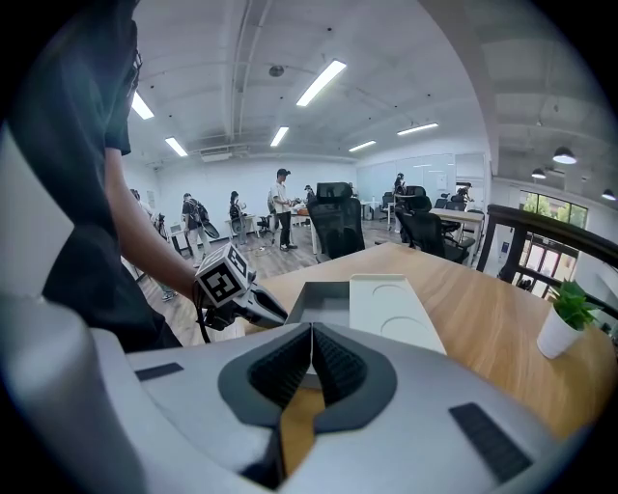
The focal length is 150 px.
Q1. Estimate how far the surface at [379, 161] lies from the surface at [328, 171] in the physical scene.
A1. 2.14 m

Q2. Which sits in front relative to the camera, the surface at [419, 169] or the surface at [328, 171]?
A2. the surface at [419, 169]

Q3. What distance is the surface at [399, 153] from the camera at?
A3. 4.47 m

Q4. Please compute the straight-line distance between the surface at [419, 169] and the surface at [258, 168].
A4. 5.74 m

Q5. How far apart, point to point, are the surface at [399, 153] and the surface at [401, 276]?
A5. 6.36 m

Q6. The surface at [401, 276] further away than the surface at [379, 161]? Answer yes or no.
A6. no

